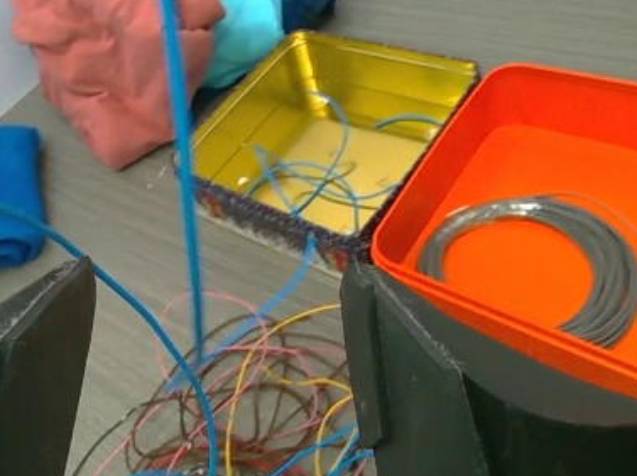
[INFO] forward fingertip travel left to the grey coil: 0.100 metres
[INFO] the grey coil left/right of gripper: Right
